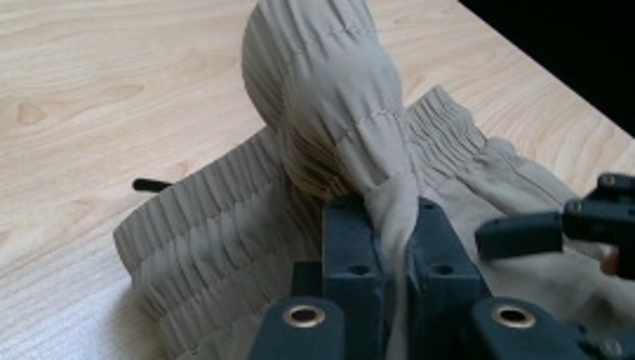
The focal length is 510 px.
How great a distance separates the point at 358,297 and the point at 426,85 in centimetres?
32.9

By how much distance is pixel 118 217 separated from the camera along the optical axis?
219mm

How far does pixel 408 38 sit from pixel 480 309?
1.259 ft

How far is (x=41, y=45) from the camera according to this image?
0.274 meters

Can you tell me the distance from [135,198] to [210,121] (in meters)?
0.069

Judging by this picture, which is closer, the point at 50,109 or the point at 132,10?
the point at 50,109

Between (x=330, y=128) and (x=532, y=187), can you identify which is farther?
(x=532, y=187)

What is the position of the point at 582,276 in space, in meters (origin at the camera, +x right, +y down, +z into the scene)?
(0.146, 0.053, 0.275)

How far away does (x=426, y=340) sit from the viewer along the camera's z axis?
8.0cm

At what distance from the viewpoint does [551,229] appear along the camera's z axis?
235 millimetres

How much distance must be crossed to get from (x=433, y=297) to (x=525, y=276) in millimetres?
213

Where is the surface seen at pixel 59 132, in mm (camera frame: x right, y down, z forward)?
(-119, -21, 239)

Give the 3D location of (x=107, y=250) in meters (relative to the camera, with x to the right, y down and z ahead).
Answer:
(-0.085, 0.029, 0.206)

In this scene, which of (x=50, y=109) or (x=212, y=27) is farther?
(x=212, y=27)

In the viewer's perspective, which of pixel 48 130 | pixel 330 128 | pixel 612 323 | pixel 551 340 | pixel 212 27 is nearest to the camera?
pixel 551 340

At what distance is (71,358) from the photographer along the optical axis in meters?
0.174

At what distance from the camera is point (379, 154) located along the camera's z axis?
10.2 cm

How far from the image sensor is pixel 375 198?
0.326 feet

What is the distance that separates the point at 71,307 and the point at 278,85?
126 millimetres

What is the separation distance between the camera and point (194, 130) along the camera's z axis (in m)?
0.271

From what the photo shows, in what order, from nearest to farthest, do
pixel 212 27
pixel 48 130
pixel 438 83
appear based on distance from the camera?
pixel 48 130, pixel 212 27, pixel 438 83

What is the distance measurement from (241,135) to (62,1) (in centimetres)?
13.7

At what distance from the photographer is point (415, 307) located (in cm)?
8.2
